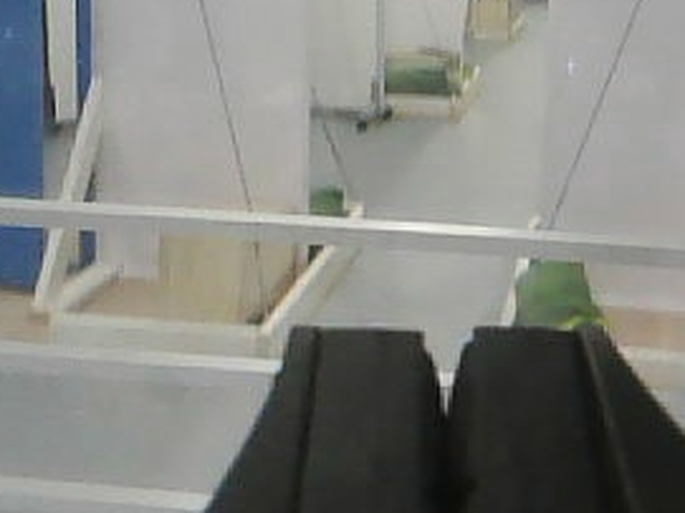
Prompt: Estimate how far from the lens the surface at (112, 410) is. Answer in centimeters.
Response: 57.2 cm

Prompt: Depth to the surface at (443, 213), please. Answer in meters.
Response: 0.533 m

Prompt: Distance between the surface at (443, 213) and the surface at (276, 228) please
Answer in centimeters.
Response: 7.0 cm

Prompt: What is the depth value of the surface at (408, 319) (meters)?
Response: 0.556 m

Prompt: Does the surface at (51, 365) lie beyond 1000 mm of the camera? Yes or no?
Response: no

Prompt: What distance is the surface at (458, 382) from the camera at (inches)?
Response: 4.3 in

